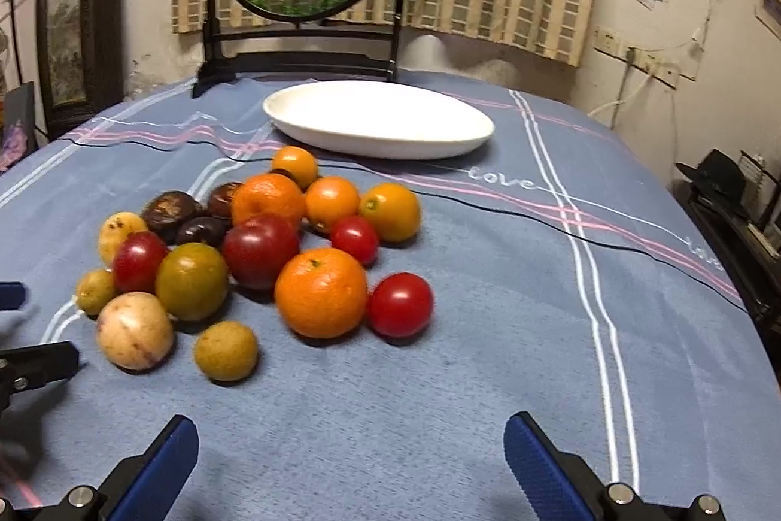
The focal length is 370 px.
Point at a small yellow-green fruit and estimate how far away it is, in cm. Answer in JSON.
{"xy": [225, 349], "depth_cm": 14.5}
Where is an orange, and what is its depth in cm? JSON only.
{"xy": [322, 287], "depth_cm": 16.0}
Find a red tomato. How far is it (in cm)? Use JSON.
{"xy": [402, 300], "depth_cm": 16.5}
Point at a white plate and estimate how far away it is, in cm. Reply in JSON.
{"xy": [379, 119], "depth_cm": 39.9}
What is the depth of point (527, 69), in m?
0.897
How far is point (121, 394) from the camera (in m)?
0.144
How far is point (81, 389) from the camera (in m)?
0.142
